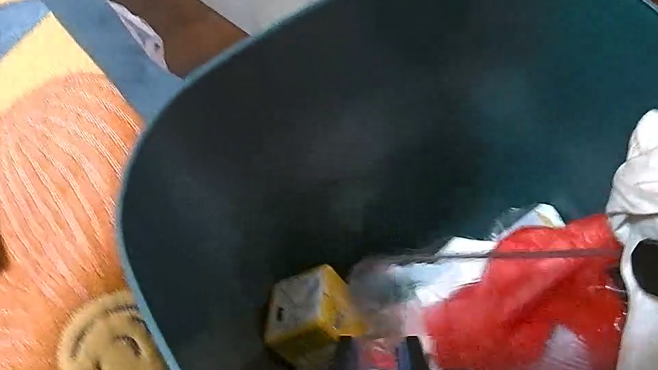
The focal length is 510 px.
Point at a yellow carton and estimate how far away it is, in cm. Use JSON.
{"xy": [313, 312], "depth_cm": 27.4}
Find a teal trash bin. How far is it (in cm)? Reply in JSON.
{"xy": [480, 77], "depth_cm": 26.3}
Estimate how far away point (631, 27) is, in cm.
19.1
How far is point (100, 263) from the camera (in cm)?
21.7
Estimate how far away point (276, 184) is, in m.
0.233
